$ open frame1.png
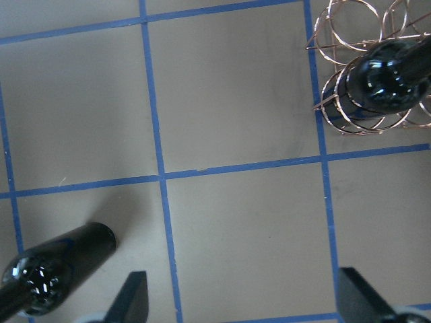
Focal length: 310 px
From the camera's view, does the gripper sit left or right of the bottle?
right

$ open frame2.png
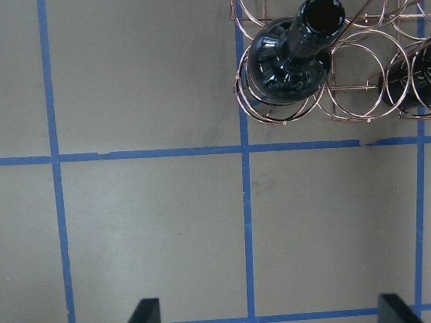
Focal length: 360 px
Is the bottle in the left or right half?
right

